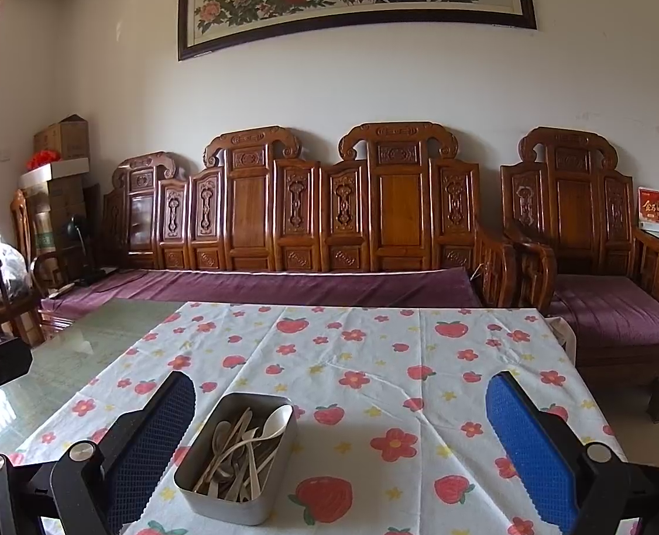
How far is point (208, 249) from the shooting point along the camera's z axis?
5.749 ft

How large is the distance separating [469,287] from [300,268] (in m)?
0.754

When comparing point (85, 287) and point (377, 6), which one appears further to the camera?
point (85, 287)

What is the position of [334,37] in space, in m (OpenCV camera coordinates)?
(0.015, -1.074, 1.439)

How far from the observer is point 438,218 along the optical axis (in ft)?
4.857

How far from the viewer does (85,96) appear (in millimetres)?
1823

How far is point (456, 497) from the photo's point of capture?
0.371 metres

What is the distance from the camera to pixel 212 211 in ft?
5.694

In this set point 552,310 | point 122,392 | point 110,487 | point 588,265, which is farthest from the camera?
point 588,265

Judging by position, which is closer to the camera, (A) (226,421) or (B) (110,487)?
(B) (110,487)

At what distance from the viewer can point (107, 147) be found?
1875 mm

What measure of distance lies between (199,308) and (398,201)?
3.068 feet

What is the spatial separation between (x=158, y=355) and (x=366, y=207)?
3.525 ft

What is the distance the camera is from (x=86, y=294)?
4.869 feet

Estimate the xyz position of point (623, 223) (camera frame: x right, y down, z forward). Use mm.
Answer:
(1348, -214, 1244)

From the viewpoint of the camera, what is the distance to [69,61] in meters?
1.785

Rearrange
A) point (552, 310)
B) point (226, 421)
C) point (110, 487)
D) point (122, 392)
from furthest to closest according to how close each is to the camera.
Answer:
point (552, 310) → point (122, 392) → point (226, 421) → point (110, 487)

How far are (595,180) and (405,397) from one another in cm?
141.1

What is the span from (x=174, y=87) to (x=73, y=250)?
1078 millimetres

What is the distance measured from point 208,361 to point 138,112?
1.748 metres

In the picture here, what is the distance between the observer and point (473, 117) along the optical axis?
1.409m

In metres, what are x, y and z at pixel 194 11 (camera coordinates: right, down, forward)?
(-0.744, -1.399, 1.500)

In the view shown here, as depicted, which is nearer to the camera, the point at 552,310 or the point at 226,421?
the point at 226,421
